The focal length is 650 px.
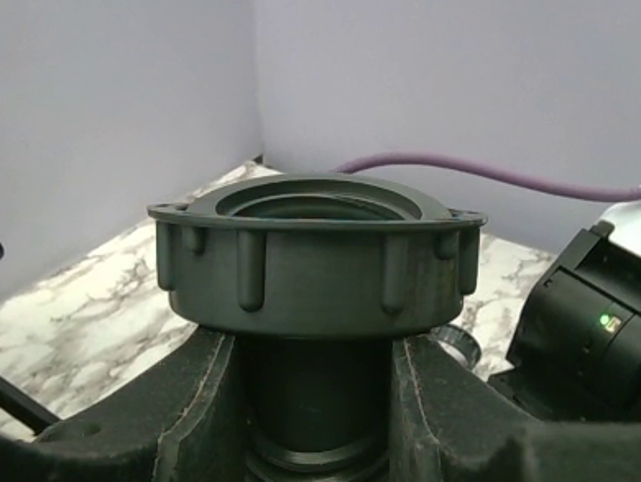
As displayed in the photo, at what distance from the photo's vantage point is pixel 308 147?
112.2cm

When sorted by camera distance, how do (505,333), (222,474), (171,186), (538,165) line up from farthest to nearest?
(171,186) → (538,165) → (505,333) → (222,474)

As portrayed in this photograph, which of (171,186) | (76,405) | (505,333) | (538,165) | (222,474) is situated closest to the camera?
(222,474)

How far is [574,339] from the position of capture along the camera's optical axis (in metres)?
0.306

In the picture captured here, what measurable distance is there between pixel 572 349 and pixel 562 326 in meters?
0.012

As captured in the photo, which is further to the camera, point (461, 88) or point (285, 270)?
point (461, 88)

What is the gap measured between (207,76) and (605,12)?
582mm

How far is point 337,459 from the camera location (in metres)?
0.123

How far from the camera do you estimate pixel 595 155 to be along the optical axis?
32.79 inches

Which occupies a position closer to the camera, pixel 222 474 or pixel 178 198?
pixel 222 474

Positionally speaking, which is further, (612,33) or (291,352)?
(612,33)

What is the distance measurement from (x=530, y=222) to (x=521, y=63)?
9.23 inches

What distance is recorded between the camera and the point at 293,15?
3.321 ft

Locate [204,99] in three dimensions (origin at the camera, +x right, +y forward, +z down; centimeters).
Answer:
(-18.1, 102.0, -22.3)

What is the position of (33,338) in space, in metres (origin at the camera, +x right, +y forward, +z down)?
(-0.329, 0.755, 0.111)

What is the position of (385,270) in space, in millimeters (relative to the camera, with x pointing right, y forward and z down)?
(11, 109, 5)

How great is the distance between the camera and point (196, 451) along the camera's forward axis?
85 mm

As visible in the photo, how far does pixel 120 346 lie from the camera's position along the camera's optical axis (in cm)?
74.1

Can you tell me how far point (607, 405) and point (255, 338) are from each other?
243 mm

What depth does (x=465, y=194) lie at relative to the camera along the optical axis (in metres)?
0.976

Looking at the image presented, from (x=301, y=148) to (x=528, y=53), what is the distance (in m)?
0.441

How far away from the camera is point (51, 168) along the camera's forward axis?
829 mm

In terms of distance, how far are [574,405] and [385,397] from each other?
230 mm
